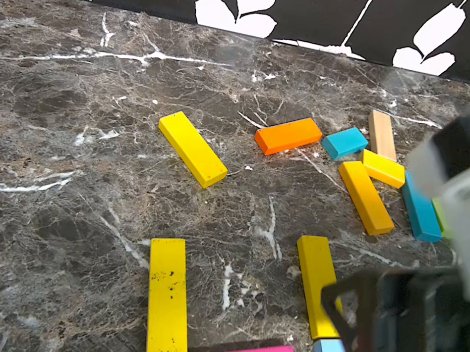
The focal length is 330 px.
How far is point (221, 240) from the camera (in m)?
0.325
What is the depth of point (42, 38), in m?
0.402
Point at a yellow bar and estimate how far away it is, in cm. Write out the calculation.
Pixel: (177, 128)
Edges: (167, 115), (217, 181)
Span in pixels = √((217 − 167)² + (181 − 115)²) = 83 px
Physical span ≈ 9.3 cm
Depth = focal length × physical span / span in pixels = 330 × 9.3 / 83 = 37.0 cm
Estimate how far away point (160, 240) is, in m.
0.292
